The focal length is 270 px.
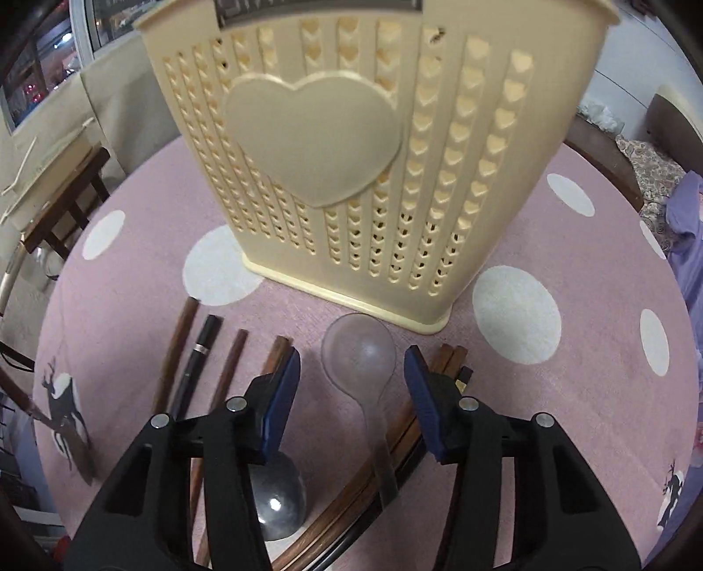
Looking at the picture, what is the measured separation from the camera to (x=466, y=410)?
72mm

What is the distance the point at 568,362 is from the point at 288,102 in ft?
0.64

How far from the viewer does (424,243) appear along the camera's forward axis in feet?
0.29

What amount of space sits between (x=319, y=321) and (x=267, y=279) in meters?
0.04

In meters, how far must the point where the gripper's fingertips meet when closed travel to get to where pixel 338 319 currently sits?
0.02

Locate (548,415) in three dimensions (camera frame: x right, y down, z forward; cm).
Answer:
(6.4, 4.3, 6.3)

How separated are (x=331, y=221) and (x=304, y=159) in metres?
0.03

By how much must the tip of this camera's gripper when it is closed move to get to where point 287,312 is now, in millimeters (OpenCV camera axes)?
(-37, -21, 18)

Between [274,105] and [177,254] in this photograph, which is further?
[177,254]

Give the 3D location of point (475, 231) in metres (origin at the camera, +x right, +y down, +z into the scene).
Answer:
(0.037, -0.016, 0.074)

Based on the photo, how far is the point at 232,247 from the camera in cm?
17.3

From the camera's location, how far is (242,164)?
0.282 ft

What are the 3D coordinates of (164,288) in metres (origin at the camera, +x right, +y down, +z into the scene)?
(-0.131, 0.003, 0.156)

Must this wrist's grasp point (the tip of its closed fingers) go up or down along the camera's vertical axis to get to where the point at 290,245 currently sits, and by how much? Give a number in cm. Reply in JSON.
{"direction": "up", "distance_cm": 5.5}

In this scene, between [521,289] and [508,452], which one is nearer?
[508,452]

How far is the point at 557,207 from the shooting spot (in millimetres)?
202

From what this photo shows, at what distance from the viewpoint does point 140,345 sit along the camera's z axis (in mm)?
133

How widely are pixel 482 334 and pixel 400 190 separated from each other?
0.342 feet

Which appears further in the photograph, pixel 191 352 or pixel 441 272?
pixel 191 352

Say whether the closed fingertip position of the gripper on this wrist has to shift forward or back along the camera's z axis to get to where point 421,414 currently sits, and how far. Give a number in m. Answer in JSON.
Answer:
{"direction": "back", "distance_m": 0.042}

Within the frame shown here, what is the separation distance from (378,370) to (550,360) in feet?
0.35

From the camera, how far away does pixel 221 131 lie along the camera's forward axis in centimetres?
7.5

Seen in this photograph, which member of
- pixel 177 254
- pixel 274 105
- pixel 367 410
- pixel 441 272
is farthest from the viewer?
pixel 177 254

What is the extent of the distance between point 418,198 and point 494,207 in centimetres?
2.2

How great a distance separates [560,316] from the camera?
0.14 meters

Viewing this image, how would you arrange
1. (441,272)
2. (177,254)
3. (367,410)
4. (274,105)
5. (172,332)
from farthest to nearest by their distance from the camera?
1. (177,254)
2. (172,332)
3. (367,410)
4. (441,272)
5. (274,105)

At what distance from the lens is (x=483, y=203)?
0.210ft
